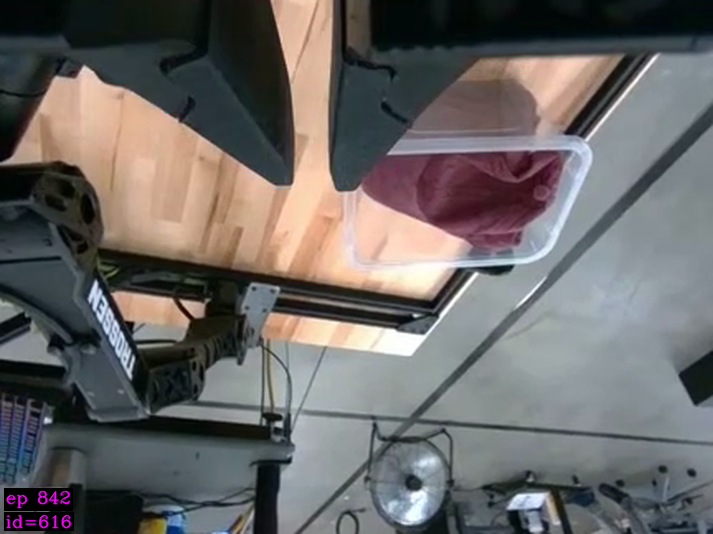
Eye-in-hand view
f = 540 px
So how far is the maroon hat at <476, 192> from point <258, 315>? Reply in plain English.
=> 0.47 meters
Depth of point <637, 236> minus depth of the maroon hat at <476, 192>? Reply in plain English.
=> I'd say 1.67 meters.
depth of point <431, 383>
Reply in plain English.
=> It's roughly 3.03 meters from the lens.
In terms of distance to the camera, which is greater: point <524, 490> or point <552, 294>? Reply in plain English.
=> Point <524, 490>, it's more distant.
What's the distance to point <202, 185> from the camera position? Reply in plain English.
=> Roughly 0.72 meters from the viewpoint.
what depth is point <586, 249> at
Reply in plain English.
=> Its depth is about 2.28 meters.
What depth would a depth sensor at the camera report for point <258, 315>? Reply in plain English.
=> It's roughly 0.90 meters from the lens.
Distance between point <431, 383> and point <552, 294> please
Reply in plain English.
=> They're about 0.90 meters apart.
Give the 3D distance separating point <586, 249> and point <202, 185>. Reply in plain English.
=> roughly 1.97 meters
